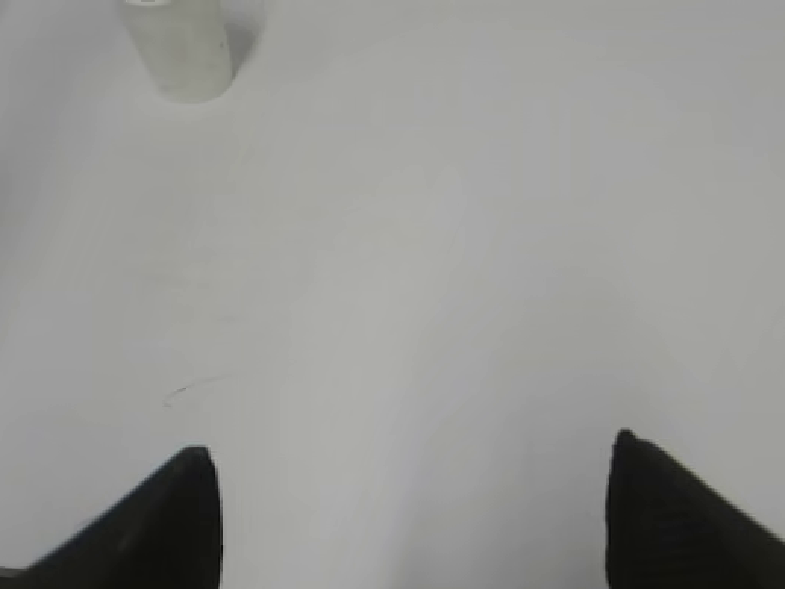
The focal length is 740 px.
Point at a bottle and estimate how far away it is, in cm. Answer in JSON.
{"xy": [179, 37], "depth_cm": 45.9}
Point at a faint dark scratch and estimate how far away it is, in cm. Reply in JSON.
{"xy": [209, 379], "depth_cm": 38.2}
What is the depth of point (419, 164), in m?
0.467
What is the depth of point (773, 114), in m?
0.482
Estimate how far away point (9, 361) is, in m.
0.391
